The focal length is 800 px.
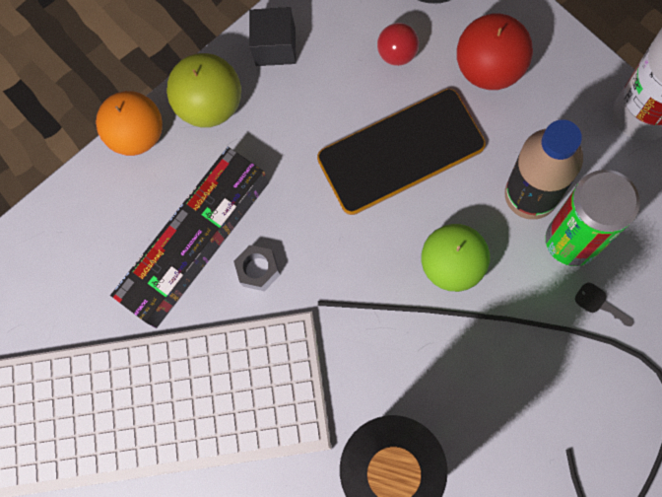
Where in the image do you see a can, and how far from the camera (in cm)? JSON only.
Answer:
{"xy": [592, 217], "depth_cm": 65.1}

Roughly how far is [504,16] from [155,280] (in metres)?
0.42

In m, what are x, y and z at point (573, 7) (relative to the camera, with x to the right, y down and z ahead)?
(0.520, -0.516, 1.721)

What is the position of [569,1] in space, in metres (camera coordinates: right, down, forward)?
(0.512, -0.530, 1.725)

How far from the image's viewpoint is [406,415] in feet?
2.47

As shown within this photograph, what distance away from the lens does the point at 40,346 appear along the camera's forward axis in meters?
0.80

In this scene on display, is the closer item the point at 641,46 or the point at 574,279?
the point at 574,279

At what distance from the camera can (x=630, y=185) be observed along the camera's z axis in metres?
0.66

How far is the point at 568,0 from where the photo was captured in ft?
5.66

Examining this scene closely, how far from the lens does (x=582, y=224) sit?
66.1 cm

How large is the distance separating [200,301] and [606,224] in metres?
0.39

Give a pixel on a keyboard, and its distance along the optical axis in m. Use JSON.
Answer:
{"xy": [138, 408], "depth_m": 0.756}

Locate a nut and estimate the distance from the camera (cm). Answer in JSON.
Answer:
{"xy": [248, 257], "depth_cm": 78.8}

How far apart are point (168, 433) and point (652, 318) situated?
46.7cm

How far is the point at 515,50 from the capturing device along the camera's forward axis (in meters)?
0.77

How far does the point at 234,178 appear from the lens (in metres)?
0.78

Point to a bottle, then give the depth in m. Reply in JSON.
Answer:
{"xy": [393, 463], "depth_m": 0.454}

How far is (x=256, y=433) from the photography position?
29.36 inches

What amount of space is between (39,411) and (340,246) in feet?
1.07
